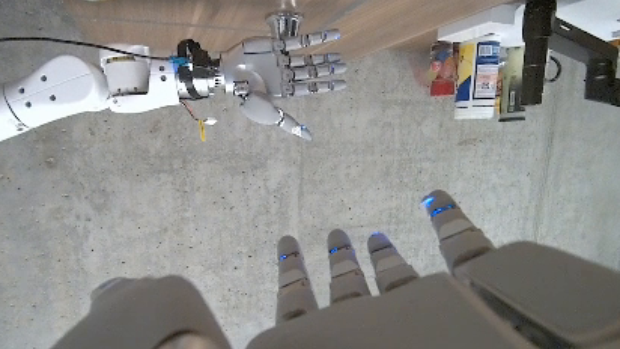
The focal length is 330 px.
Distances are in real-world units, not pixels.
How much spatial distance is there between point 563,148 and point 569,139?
0.04 metres

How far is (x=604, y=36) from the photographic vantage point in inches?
42.84

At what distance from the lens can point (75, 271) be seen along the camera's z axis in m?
0.83

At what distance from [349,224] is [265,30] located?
0.64m

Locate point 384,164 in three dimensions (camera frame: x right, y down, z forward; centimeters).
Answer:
(25.2, -2.5, 118.9)

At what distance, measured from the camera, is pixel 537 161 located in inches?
59.08

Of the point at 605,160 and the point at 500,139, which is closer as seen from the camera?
the point at 500,139

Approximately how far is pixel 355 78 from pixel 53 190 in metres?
0.91

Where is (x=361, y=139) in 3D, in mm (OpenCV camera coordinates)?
(167, -102, 1143)

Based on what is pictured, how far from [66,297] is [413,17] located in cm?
104.2

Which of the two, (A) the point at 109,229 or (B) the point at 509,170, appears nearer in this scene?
(A) the point at 109,229

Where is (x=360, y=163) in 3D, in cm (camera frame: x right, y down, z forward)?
(16.5, -2.9, 115.0)

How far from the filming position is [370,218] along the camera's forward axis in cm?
118.8

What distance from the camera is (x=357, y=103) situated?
1.12 metres

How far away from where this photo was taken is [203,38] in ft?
2.56

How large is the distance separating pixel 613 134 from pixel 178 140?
1.90 m

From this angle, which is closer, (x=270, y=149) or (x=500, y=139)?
(x=270, y=149)

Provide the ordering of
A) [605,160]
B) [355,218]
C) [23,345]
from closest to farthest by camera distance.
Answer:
[23,345]
[355,218]
[605,160]

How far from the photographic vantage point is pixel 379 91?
1154 mm

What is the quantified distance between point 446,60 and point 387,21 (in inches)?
16.35

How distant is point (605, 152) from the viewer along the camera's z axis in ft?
5.51

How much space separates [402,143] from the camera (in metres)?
1.21

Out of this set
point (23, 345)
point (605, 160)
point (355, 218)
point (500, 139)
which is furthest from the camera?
point (605, 160)
